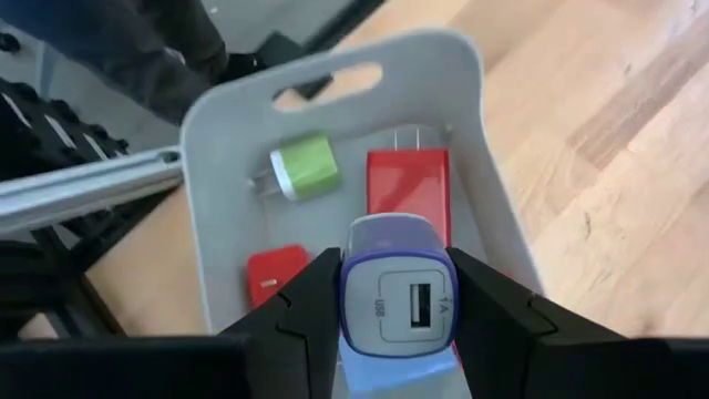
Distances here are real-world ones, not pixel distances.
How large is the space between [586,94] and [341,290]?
227mm

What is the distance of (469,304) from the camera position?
0.082m

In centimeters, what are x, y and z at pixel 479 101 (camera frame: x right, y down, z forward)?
(6.0, -4.9, 17.3)

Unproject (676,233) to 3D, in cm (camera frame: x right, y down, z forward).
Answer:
(18.5, 1.8, 20.4)

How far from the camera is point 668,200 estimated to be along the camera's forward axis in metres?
0.208

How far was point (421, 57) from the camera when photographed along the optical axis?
0.177 meters

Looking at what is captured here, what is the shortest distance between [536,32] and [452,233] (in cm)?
15.1

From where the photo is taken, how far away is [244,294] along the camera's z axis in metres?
0.166

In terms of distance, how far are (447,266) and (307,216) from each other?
147 millimetres

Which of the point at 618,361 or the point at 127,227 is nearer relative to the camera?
the point at 618,361

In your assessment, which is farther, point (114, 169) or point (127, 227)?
point (127, 227)

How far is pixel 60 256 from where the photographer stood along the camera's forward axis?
0.746 ft

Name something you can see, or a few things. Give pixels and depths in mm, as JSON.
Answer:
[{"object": "green plug", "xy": [306, 166], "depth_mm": 208}, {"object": "grey tray", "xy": [216, 222], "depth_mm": 167}, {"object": "red block", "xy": [406, 181], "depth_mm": 188}, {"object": "blue-rimmed USB charger", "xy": [397, 295], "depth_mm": 84}]

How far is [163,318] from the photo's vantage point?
8.67 inches

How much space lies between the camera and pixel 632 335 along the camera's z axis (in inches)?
7.65

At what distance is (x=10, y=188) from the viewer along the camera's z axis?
17.8 centimetres

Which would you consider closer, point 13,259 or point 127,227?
point 13,259

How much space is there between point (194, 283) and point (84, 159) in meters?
0.210
